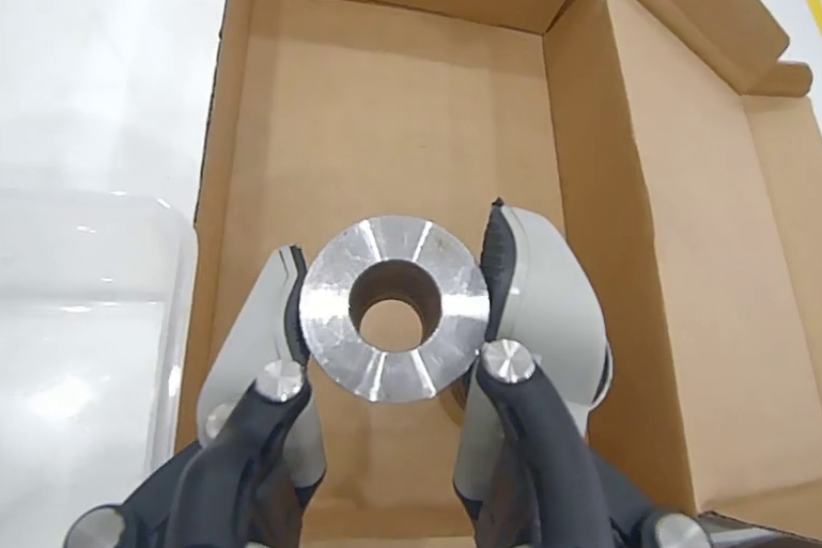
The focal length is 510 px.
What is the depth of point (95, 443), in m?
0.227
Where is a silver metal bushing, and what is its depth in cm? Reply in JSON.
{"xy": [408, 260], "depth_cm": 11.2}
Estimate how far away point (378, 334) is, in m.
0.270
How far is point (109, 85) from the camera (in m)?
0.286
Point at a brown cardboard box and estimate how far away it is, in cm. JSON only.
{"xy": [403, 60], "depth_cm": 33.3}
